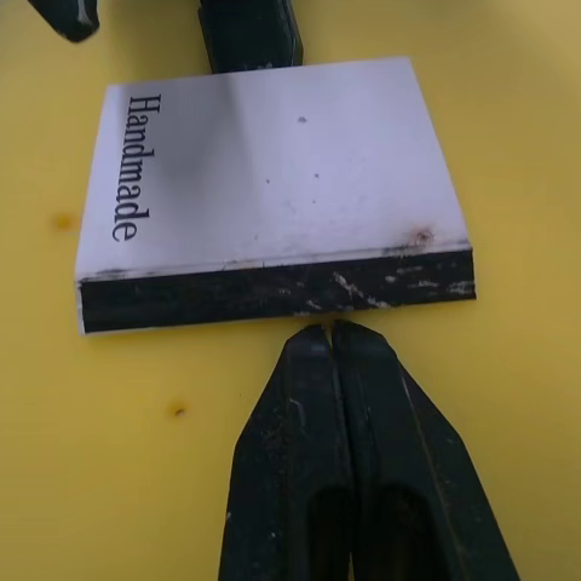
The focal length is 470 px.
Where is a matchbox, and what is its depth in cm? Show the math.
Location: (271, 170)
Edges: (83, 210), (451, 177)
Size in pixels = √((451 − 83)² + (210 − 177)²) = 369 px
Physical size ≈ 8.4 cm
Depth = focal length × physical size / size in pixels = 470 × 8.4 / 369 = 10.7 cm
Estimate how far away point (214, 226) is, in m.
0.101
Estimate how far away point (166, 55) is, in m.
0.148
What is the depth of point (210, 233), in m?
0.100
